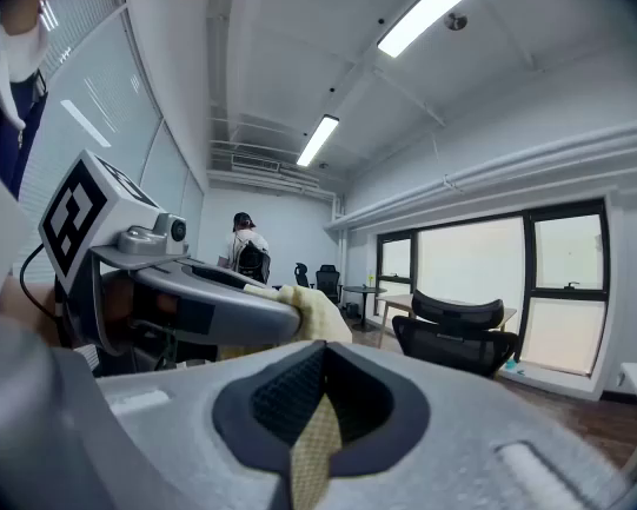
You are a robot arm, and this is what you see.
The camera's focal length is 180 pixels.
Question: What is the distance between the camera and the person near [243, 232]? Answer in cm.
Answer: About 181.2cm

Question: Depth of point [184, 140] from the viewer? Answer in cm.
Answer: About 183.7cm

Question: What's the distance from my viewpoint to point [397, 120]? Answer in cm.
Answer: About 236.1cm

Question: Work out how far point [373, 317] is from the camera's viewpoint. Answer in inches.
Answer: About 146.3in

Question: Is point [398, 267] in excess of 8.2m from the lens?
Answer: No

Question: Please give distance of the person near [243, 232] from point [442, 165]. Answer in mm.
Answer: About 2784mm

